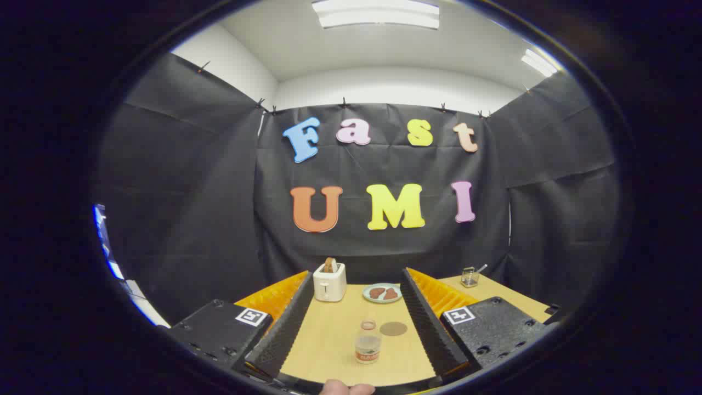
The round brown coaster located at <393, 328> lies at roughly 45.7 centimetres from the camera.
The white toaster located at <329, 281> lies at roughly 67.3 centimetres from the camera.
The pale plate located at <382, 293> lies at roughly 73.0 centimetres from the camera.
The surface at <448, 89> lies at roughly 132.3 centimetres from the camera.
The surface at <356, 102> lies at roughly 123.3 centimetres from the camera.
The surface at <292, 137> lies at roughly 112.7 centimetres from the camera.
